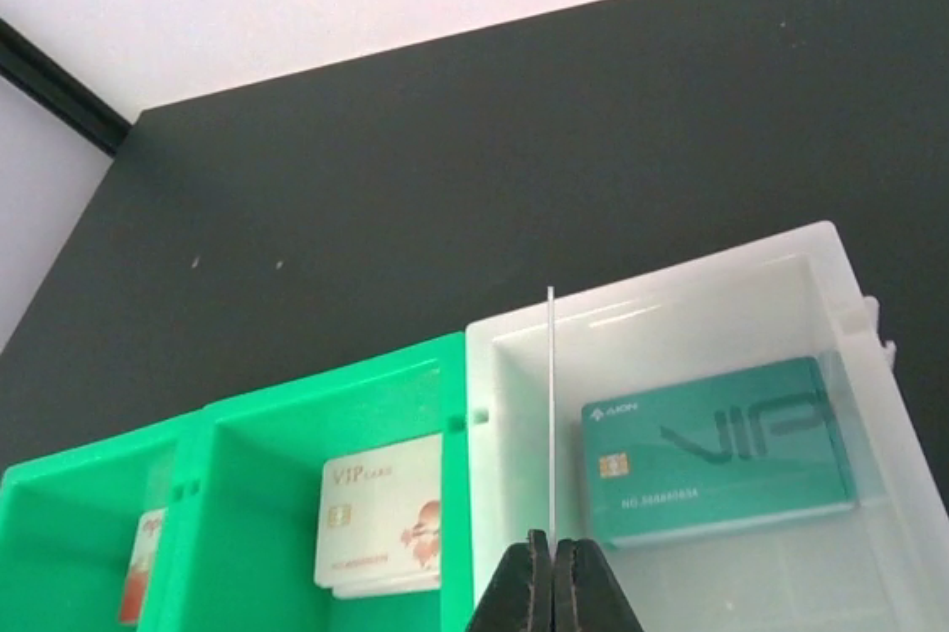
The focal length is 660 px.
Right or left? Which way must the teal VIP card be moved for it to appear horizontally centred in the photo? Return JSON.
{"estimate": "left"}

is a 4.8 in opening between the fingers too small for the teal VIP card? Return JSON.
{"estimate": false}

